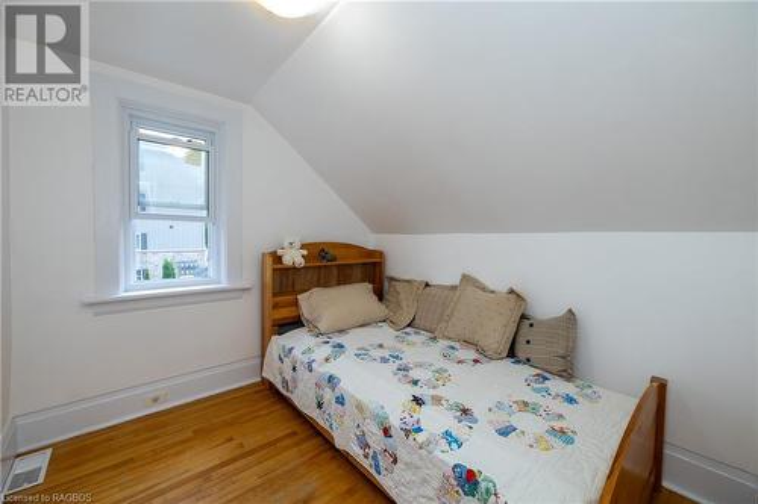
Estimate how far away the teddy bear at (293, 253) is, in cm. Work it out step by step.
Endpoints: (275, 253), (307, 253)
Real size ≈ 25.8 cm
Size in the image = 307 - 275 = 32 px
Focal length ≈ 310 px
Distance from the camera = focal length × real size / size in the image = 310 × 25.8 / 32 = 249.9 cm
